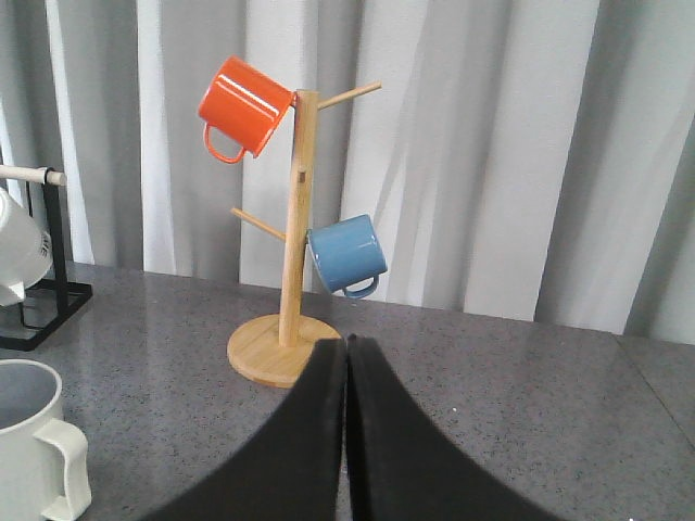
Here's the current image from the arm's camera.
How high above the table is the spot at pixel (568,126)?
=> 262 millimeters.
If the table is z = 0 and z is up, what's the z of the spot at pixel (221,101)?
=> 271 millimeters.
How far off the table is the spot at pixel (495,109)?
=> 268 millimeters.
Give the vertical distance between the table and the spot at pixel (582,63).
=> 329 millimeters.
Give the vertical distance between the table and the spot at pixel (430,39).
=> 337 millimeters.
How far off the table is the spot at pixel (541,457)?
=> 0 millimeters.
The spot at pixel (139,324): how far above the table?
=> 0 millimeters.
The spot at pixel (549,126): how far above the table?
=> 259 millimeters.
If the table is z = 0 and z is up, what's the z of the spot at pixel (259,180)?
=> 151 millimeters.
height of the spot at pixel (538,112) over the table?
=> 272 millimeters.
